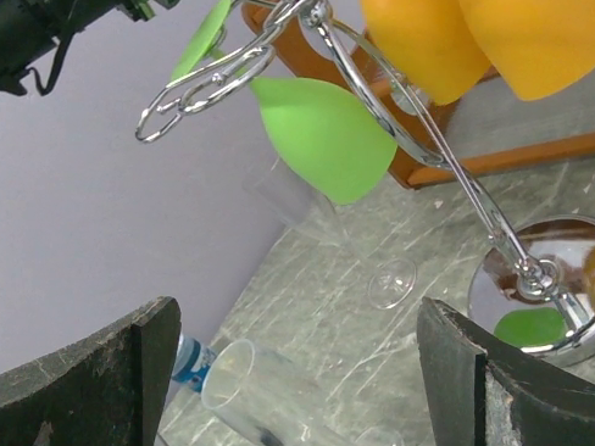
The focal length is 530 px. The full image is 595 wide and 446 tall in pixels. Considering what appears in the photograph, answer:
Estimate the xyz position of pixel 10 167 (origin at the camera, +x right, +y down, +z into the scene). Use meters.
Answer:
(-0.378, -0.072, 0.713)

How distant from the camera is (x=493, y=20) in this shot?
312 millimetres

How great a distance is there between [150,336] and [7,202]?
27.02 inches

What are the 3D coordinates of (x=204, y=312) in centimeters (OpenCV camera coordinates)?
(-14.9, 14.5, 85.3)

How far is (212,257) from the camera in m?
0.856

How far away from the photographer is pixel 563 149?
1.670ft

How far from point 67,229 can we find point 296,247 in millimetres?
330

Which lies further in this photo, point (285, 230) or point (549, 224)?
point (285, 230)

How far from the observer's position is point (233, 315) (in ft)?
2.739

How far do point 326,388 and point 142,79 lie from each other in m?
0.517

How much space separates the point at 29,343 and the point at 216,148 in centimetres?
39.1

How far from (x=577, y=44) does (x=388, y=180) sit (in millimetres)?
460

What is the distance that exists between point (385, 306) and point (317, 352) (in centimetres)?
10.3

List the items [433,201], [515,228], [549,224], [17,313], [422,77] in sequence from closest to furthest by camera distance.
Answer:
1. [422,77]
2. [549,224]
3. [515,228]
4. [433,201]
5. [17,313]

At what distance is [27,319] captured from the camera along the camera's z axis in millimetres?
729

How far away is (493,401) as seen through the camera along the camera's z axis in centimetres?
8.3

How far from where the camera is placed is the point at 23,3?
368mm

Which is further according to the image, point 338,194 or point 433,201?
point 433,201

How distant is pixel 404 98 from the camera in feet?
1.225

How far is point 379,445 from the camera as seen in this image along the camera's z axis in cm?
47.3

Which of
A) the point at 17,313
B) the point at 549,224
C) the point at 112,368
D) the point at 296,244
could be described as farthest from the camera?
the point at 296,244

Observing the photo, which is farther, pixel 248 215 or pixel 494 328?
pixel 248 215

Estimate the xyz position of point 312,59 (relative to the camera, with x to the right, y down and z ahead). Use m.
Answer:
(0.017, -0.180, 0.590)
